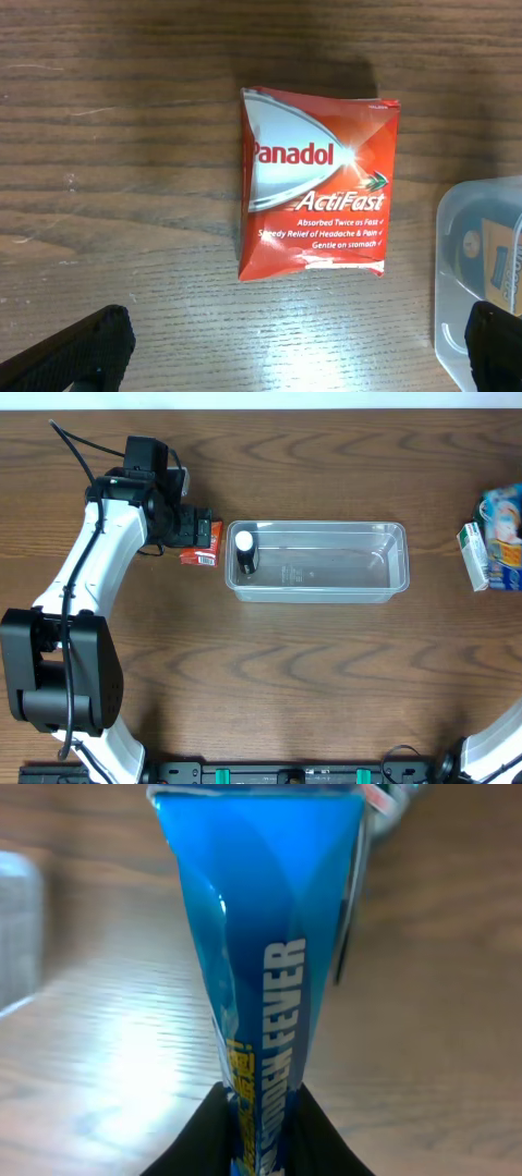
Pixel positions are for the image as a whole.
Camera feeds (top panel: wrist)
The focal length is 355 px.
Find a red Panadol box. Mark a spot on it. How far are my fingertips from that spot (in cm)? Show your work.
Where the fingertips would meet: pixel (286, 322), depth ≈ 9.5 cm
Red Panadol box: pixel (315, 186), depth ≈ 15.0 cm
Forward = object depth - fingertip depth = 15.0 - 9.5 = 5.5 cm
Right of the fingertips ≈ 1.1 cm
Down from the fingertips ≈ -3.8 cm
Distance = √(forward² + right² + down²) = √(5.5² + 1.1² + (-3.8)²) = 6.8 cm
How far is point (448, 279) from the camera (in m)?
0.20
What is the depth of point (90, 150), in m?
0.17
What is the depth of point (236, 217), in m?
0.18
